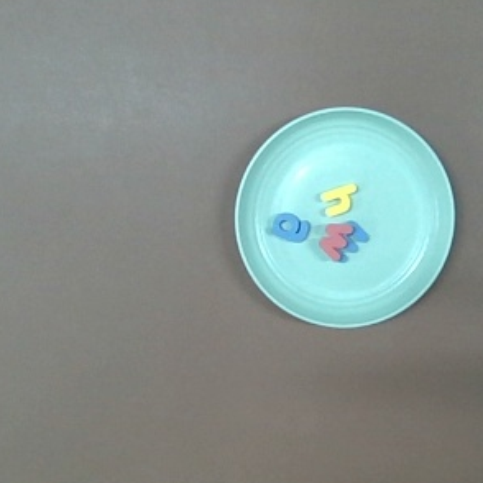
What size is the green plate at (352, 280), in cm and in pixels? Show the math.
Physical size ≈ 19.9 cm
Edges: (267, 295), (421, 140)
Size in the image = √((421 - 267)² + (295 - 140)²) = 218 px
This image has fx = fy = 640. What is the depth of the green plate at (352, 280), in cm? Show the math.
Distance = focal length × physical size / size in the image = 640 × 19.9 / 218 = 58.4 cm
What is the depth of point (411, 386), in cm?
63.8
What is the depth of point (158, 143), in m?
0.593
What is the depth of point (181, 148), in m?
0.594
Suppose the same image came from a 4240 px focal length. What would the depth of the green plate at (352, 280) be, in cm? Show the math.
Distance = focal length × physical size / size in the image = 4240 × 19.9 / 218 = 387.0 cm
